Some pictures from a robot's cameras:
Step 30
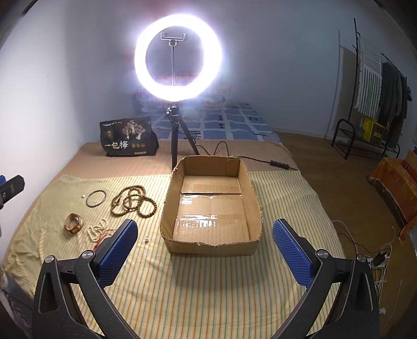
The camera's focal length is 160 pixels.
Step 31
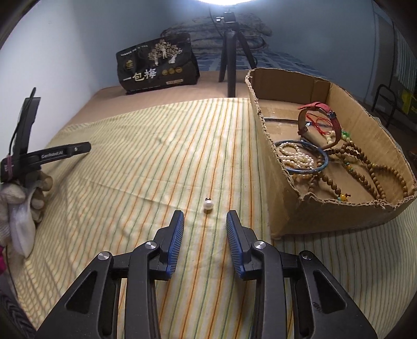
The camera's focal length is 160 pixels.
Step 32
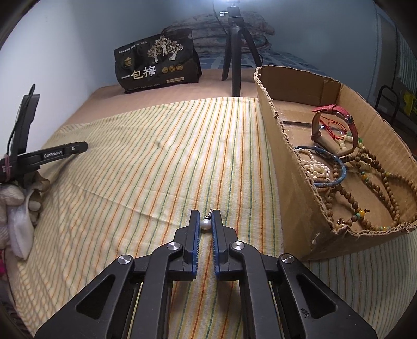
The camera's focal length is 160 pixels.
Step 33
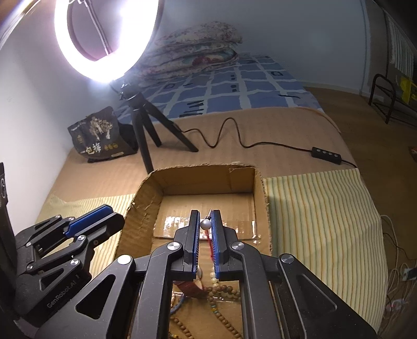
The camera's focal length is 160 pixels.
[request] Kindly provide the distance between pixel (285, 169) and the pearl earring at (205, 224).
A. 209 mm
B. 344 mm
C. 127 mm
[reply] A.
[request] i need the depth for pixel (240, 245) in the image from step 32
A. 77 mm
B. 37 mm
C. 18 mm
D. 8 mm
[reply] A.
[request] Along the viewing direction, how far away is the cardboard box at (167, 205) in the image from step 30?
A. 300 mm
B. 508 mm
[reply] A.
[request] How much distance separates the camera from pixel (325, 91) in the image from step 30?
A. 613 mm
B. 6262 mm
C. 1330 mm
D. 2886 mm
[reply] C.
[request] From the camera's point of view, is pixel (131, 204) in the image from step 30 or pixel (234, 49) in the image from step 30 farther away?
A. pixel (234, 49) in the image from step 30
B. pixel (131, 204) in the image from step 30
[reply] A.
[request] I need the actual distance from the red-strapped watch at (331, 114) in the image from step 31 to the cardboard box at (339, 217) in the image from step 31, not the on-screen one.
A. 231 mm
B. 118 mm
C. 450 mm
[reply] B.
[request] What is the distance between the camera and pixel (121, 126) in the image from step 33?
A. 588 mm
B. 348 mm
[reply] B.
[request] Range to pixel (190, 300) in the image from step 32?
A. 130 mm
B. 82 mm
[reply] B.
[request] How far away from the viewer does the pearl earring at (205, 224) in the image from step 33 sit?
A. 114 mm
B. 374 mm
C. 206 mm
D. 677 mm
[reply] A.
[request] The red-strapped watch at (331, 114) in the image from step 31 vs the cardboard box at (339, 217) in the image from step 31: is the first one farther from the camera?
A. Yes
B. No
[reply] A.
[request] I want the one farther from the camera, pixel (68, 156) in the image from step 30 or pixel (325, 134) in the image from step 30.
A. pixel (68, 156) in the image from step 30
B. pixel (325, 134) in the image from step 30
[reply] B.
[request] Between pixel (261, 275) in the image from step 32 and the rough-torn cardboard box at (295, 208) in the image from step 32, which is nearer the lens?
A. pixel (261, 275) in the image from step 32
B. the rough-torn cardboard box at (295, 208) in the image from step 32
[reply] A.
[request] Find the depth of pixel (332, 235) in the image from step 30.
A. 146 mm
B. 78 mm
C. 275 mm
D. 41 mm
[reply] C.
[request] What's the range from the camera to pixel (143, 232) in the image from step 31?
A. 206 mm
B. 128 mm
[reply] B.
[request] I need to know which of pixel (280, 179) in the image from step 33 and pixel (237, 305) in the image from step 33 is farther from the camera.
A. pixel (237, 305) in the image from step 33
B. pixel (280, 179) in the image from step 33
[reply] B.
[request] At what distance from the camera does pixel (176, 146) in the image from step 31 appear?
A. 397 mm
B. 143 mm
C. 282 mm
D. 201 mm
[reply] D.
